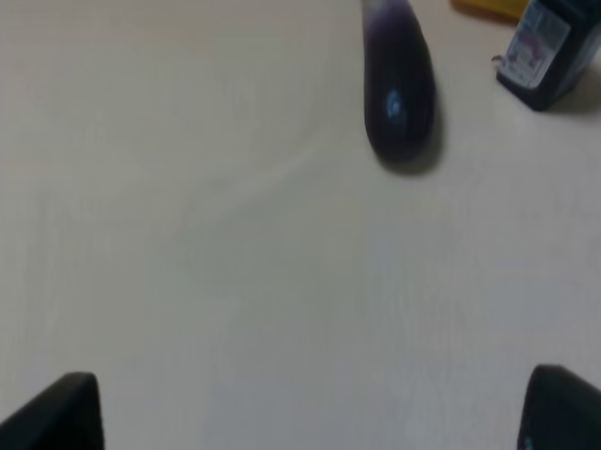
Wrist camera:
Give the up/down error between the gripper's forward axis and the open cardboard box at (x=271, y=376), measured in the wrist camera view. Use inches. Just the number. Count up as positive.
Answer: not visible
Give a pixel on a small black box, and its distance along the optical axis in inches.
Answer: (x=558, y=46), 13.7 inches
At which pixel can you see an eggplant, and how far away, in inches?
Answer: (x=398, y=83), 13.7 inches
